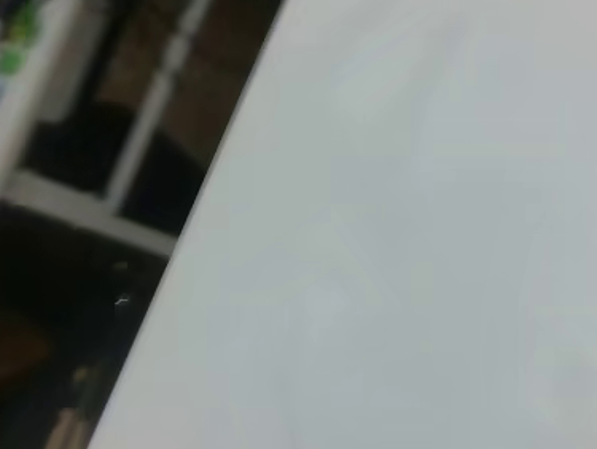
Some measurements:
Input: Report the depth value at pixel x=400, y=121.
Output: About 49.2 centimeters.
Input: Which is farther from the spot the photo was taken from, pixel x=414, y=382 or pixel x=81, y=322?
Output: It's pixel x=81, y=322.
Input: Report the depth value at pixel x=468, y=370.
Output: Approximately 40.0 centimeters.
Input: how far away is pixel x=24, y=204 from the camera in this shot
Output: Looks like 154.8 centimeters.
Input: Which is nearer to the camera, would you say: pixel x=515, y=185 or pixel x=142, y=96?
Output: Closer: pixel x=515, y=185
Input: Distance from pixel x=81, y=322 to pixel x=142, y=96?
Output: Roughly 55.3 centimeters.
